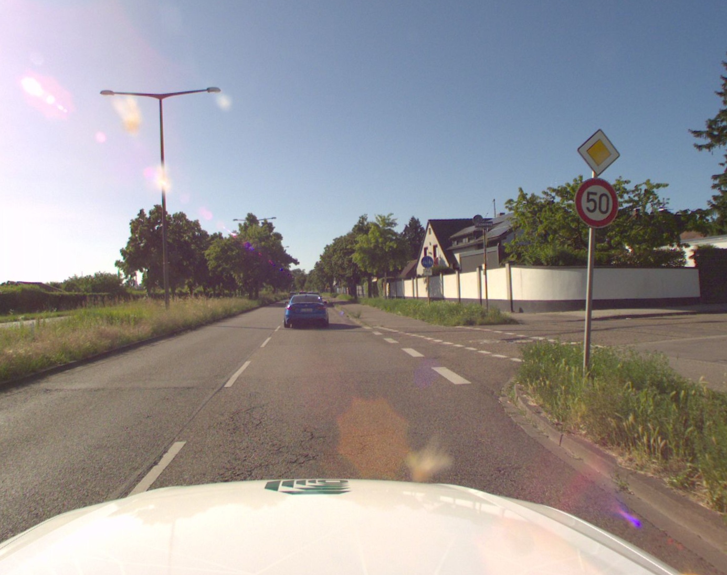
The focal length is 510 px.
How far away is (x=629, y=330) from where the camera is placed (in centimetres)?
1341

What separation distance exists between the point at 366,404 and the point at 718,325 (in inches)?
417

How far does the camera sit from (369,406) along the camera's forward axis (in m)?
6.42

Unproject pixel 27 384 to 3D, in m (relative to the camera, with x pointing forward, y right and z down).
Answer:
(8.11, -5.82, 1.66)

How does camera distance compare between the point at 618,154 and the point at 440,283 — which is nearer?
the point at 618,154

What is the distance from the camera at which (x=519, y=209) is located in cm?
2365

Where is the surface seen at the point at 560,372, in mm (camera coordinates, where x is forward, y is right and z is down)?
(6111, 2179, 949)

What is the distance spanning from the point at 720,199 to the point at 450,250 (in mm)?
25558

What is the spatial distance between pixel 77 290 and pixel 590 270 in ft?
199

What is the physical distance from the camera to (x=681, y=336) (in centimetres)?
1160

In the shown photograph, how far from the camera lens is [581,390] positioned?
5440 mm

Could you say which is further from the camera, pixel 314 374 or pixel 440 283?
pixel 440 283

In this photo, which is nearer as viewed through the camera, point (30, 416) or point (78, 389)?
point (30, 416)

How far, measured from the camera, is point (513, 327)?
52.3 feet

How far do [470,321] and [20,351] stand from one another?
13.9m

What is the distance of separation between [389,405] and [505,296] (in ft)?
60.9

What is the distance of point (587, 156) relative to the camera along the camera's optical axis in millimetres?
6499

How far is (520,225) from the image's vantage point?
21578 millimetres

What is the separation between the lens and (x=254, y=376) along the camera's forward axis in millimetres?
8690

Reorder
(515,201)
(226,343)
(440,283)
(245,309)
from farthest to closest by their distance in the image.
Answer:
(245,309)
(440,283)
(515,201)
(226,343)

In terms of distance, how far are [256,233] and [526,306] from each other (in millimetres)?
41897

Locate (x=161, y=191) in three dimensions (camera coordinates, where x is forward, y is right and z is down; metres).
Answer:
(25.62, -10.70, -4.97)

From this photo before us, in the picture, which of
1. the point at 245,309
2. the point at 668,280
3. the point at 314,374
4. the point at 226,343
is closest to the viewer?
the point at 314,374
